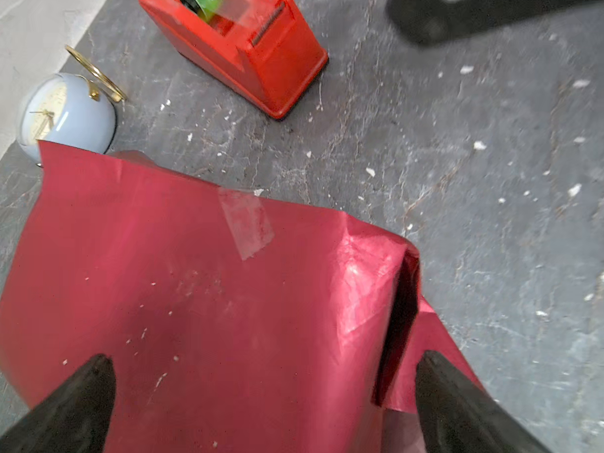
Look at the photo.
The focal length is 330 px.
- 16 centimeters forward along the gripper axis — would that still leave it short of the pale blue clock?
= yes
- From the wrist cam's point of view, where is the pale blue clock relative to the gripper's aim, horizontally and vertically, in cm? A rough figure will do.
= left by 17, then up by 1
